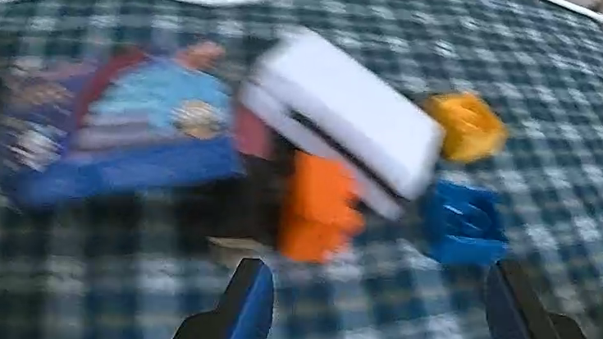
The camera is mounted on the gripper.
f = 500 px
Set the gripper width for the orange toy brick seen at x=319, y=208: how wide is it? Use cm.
3.2cm wide.

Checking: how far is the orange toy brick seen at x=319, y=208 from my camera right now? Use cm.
About 18.8cm.

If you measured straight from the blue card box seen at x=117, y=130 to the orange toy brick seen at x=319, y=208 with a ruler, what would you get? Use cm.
Around 8.2cm, point to point.

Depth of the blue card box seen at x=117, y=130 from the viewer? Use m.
Maybe 0.170m.

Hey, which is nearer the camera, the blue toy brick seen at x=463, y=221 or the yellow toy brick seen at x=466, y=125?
The blue toy brick sits closer.

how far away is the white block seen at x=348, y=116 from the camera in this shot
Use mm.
It's about 217mm away.

